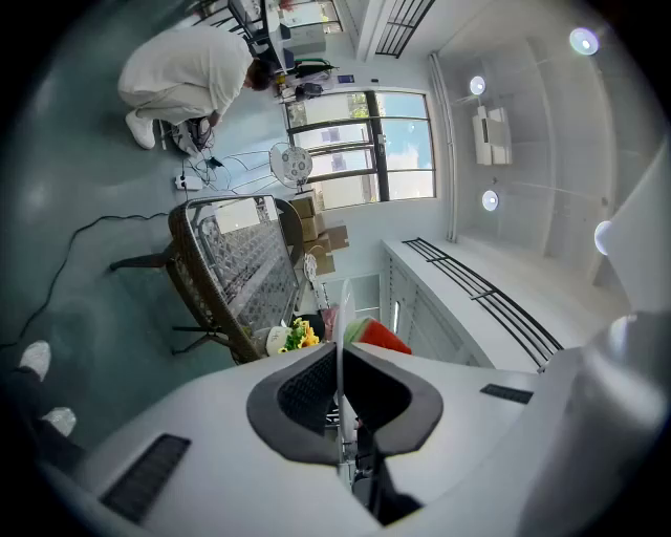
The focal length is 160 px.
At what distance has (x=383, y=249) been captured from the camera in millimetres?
4713

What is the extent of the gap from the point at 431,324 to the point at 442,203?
3680mm

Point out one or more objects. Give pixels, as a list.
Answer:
- slice [383,337]

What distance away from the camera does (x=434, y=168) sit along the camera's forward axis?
3.880 metres

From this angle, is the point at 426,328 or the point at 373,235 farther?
the point at 373,235

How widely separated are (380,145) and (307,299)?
4.803m

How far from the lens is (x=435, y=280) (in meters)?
2.529

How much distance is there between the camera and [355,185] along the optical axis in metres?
4.195

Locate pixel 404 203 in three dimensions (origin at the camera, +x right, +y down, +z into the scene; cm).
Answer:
(195.2, -182.4, 421.1)

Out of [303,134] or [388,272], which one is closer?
[303,134]

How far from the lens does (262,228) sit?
65.0 centimetres

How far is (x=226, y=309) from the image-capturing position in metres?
0.341

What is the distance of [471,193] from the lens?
3.671 m

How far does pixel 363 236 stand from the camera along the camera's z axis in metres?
4.543

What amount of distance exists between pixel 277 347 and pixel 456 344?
2670 mm

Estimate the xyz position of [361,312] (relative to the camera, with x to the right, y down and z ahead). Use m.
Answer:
(0.905, 1.680, 5.700)

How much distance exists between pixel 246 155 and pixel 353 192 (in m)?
3.225
